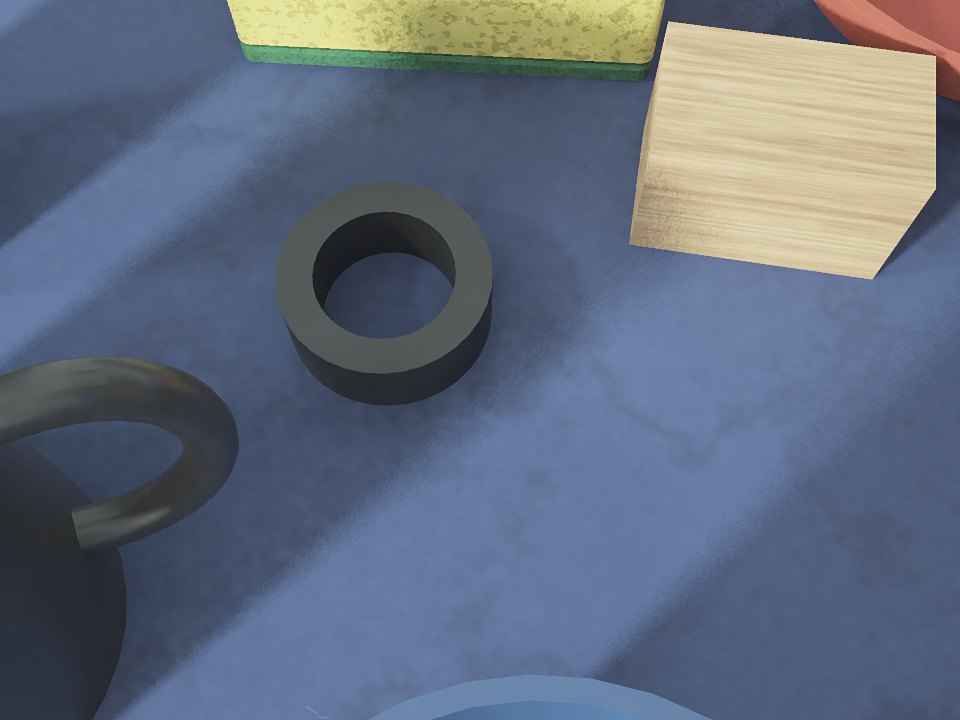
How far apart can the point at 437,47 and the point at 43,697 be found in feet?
0.578

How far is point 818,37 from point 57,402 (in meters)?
0.223

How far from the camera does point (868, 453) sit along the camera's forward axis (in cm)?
24.5

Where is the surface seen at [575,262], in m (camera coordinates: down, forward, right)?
(-0.024, 0.265, 0.023)

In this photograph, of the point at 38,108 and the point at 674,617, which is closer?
the point at 674,617

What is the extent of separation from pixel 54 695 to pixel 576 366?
0.423 ft

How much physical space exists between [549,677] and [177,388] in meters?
0.076

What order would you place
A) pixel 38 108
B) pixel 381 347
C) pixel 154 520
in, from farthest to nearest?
pixel 38 108 > pixel 381 347 > pixel 154 520

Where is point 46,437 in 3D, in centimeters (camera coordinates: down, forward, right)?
(1.8, 24.7, -9.8)

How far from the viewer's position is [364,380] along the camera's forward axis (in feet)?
0.776

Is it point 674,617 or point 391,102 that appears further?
point 391,102

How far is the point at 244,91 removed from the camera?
11.23 inches

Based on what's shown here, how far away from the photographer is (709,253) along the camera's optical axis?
264 millimetres

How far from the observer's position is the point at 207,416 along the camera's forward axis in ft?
0.587

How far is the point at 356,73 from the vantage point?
0.943 ft

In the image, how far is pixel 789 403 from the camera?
0.250 metres

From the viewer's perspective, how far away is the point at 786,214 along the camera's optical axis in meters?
0.243
